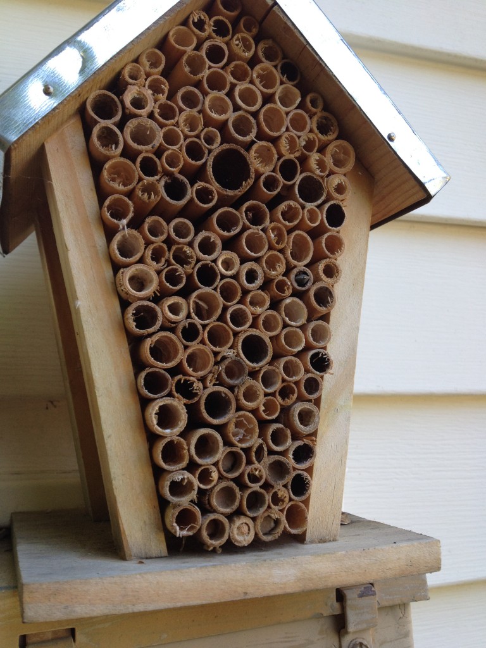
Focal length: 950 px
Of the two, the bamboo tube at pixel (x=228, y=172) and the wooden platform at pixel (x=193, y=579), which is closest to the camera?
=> wooden platform
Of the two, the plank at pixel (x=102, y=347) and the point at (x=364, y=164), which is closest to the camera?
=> plank at pixel (x=102, y=347)
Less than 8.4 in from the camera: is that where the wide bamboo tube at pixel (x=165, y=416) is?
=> no
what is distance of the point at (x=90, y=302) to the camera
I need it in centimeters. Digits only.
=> 40.4
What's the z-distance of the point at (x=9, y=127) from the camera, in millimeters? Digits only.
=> 394
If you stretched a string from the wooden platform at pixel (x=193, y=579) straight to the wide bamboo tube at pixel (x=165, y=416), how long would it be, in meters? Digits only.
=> 0.073
